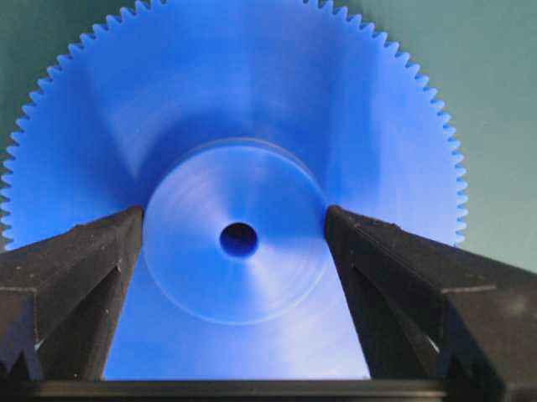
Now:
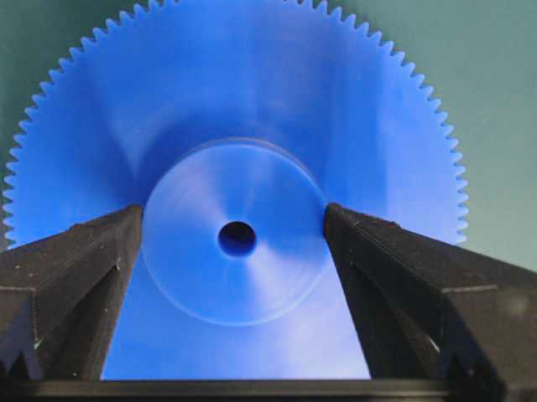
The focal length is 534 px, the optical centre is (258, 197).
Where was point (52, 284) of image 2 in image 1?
on the gripper
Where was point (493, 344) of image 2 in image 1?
on the gripper
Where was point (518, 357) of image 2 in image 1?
on the gripper
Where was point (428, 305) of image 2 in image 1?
on the gripper
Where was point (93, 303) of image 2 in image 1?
on the gripper
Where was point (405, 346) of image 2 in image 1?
on the gripper
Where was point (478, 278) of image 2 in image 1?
on the gripper
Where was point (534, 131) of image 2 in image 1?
out of view
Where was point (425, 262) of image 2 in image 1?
on the gripper
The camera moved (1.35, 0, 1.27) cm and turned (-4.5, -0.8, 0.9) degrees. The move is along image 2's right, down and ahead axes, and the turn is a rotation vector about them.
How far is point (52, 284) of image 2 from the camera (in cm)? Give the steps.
Same point in image 1: it moves with the camera, so can't triangulate
Estimated depth ≈ 10.5 cm
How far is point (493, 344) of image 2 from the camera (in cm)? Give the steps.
Same point in image 1: it moves with the camera, so can't triangulate
Estimated depth ≈ 8.7 cm
